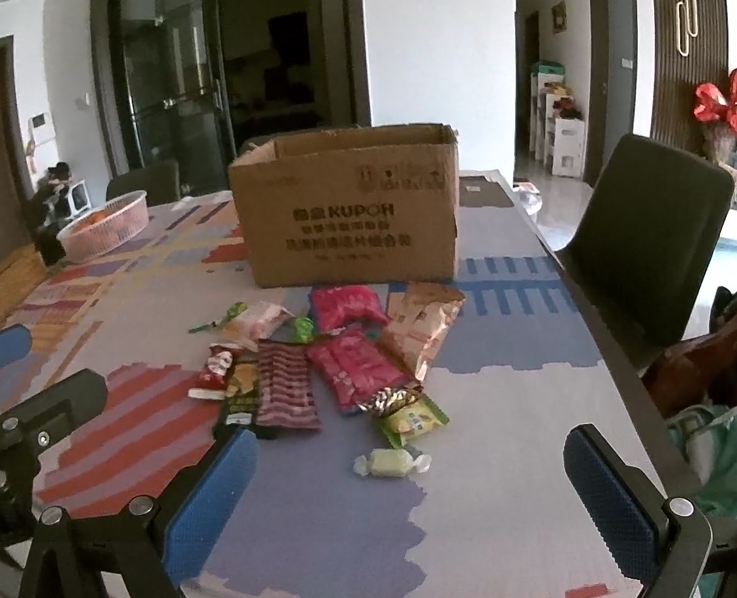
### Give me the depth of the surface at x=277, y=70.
The surface at x=277, y=70 sits about 155.5 centimeters away.

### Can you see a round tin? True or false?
False

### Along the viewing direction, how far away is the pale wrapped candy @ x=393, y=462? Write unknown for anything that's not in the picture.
The camera is 21.4 centimeters from the pale wrapped candy @ x=393, y=462.

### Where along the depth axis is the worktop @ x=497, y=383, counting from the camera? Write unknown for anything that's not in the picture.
26.9 centimeters, roughly.

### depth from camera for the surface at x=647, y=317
Roughly 58.0 centimeters.

